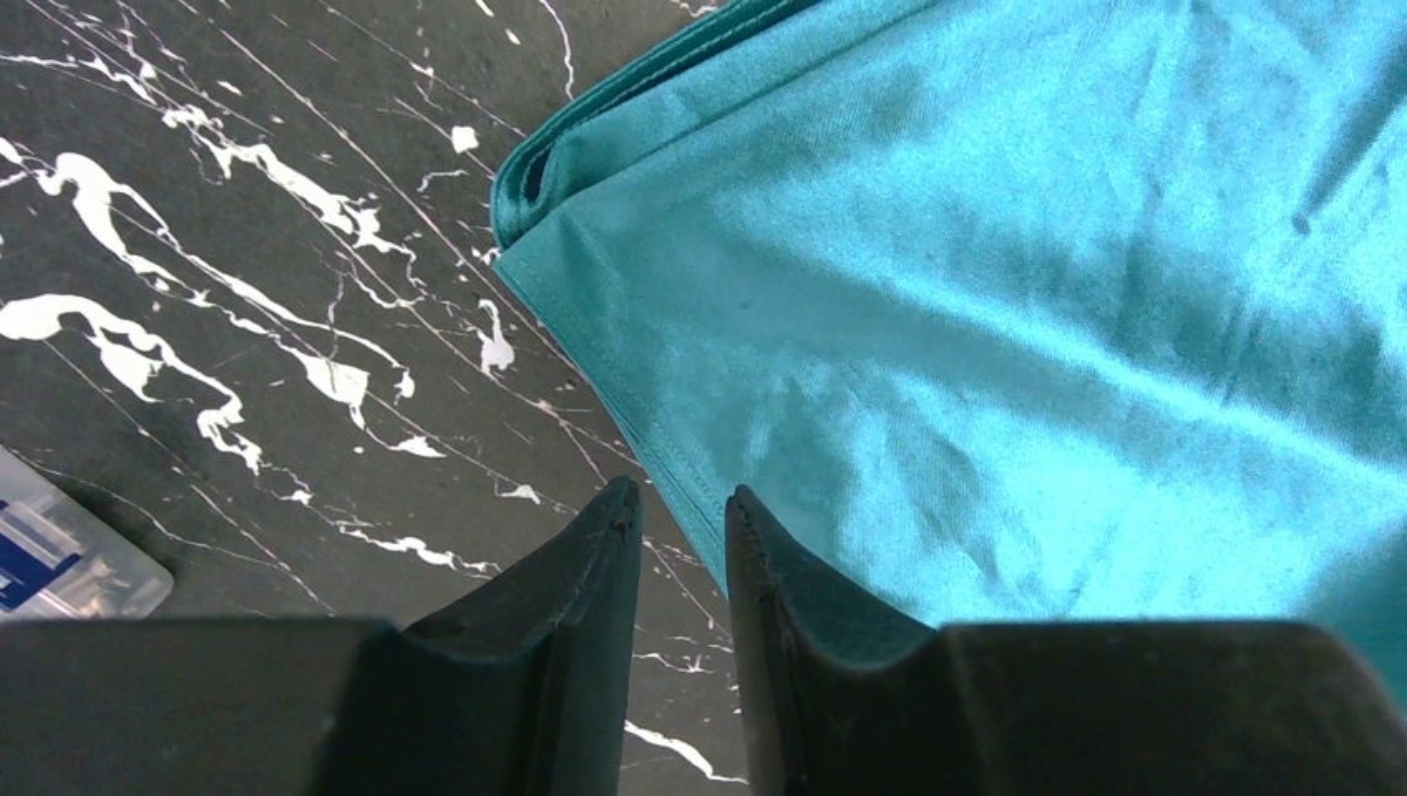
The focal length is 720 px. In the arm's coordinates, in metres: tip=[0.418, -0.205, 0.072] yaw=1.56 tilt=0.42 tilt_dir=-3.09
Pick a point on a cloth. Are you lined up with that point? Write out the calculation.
Cloth: at (954, 257)
Spot straight below the gripper: (687, 383)
Error right in the image ≈ 0.068 m
Error up in the image ≈ 0.035 m
Image right, in the arm's axes = (cos(yaw), sin(yaw)) = (cos(1.56), sin(1.56)) = (0.011, 1.000)
Image up, in the arm's axes = (-sin(yaw), cos(yaw)) = (-1.000, 0.011)
Move = error right × image right + error up × image up = 0.068 × (0.011, 1.000) + 0.035 × (-1.000, 0.011) = (-0.034, 0.068) m
New position = tip + move = (0.418, -0.205) + (-0.034, 0.068) = (0.384, -0.137) m
Length of the move = √((-0.034)² + 0.068²) = 0.076 m
Lined up (within 0.02 m)? 0.076 ≥ 0.02, so no
